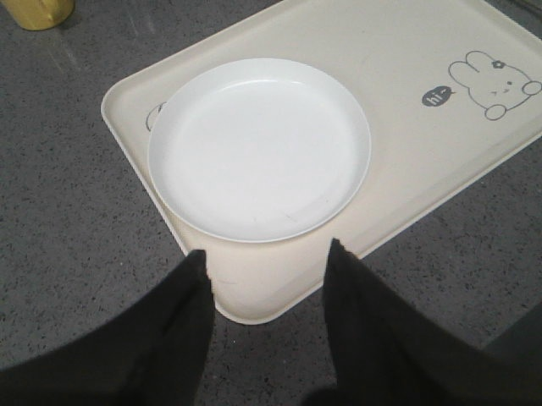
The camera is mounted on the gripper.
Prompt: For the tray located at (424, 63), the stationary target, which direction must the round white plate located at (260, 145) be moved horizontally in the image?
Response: Right.

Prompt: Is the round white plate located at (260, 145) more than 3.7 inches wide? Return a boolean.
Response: True

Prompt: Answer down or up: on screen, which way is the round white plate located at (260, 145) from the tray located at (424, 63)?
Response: Down.

